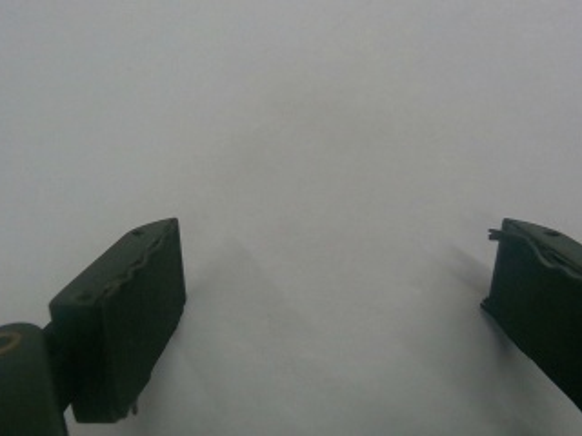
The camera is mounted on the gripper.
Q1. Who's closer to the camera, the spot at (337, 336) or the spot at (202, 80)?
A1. the spot at (337, 336)

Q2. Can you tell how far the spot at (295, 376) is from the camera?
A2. 9.9 cm

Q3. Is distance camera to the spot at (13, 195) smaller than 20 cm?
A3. yes

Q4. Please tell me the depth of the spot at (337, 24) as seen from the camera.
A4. 16.1 cm

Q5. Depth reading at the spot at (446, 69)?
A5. 14.5 cm

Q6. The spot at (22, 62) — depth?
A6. 15.6 cm

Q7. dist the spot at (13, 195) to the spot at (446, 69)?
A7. 15.4 cm

